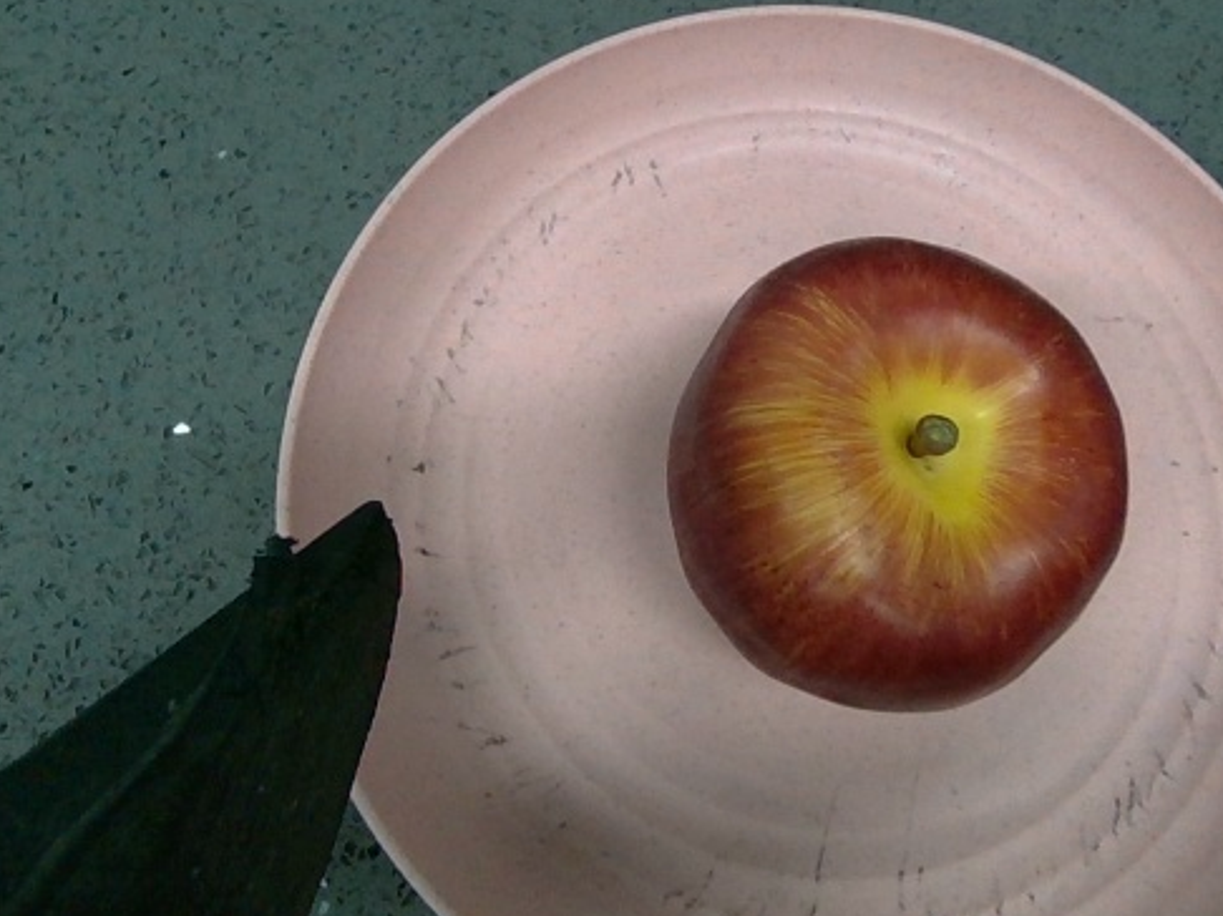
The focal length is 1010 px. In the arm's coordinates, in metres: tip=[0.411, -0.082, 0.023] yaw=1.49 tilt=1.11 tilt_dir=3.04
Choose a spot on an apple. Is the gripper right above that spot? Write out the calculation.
Apple: pixel (899, 446)
Spot straight below the gripper: (732, 772)
Gap right in the picture: about 0.020 m
Gap up in the picture: about 0.031 m
Picture right, in the arm's axes = (cos(yaw), sin(yaw)) = (cos(1.49), sin(1.49)) = (0.081, 0.997)
Picture up, in the arm's axes = (-sin(yaw), cos(yaw)) = (-0.997, 0.081)
Move = gap right * picture right + gap up * picture up = 0.020 * (0.081, 0.997) + 0.031 * (-0.997, 0.081) = (-0.029, 0.022) m
New position = tip + move = (0.411, -0.082) + (-0.029, 0.022) = (0.382, -0.060) m
Distance to move = sqrt((-0.029)^2 + 0.022^2) = 0.036 m
Lined up (within 0.02 m)? 0.036 >= 0.02, so no
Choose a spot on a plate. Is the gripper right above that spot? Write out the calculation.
Plate: pixel (585, 776)
Spot straight below the gripper: (732, 772)
Gap right in the picture: about -0.028 m
Gap up in the picture: about -0.002 m
Picture right, in the arm's axes = (cos(yaw), sin(yaw)) = (cos(1.49), sin(1.49)) = (0.081, 0.997)
Picture up, in the arm's axes = (-sin(yaw), cos(yaw)) = (-0.997, 0.081)
Move = gap right * picture right + gap up * picture up = -0.028 * (0.081, 0.997) + (-0.002) * (-0.997, 0.081) = (0.000, -0.028) m
New position = tip + move = (0.411, -0.082) + (0.000, -0.028) = (0.411, -0.110) m
Distance to move = sqrt(0.000^2 + (-0.028)^2) = 0.028 m
Lined up (within 0.02 m)? 0.028 >= 0.02, so no
